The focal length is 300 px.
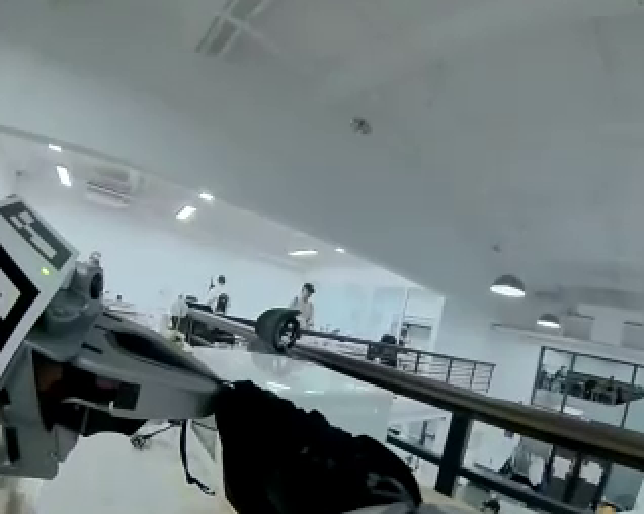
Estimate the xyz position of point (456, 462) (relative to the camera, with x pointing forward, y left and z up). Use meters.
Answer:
(0.653, -0.349, -0.558)

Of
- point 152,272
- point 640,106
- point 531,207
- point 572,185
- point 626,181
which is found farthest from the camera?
point 152,272

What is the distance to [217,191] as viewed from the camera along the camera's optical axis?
3.21 meters

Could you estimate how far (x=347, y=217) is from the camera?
3916 millimetres

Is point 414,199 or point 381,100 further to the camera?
point 414,199

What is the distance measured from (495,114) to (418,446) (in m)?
3.05

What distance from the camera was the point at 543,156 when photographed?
274.6 cm

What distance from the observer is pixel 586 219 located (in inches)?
120.41

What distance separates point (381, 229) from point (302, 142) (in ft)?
4.88

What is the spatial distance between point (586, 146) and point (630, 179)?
651mm

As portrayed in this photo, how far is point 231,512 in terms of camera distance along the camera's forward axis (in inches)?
17.47

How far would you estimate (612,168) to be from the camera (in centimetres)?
233.6

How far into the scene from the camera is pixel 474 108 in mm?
2722

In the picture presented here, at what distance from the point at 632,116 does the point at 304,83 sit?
306.9 cm

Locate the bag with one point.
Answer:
(288, 462)

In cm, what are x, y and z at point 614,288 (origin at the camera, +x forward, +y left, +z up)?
(376.8, -493.1, -19.0)

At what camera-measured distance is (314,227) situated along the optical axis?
3821 mm

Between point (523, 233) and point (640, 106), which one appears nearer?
point (640, 106)
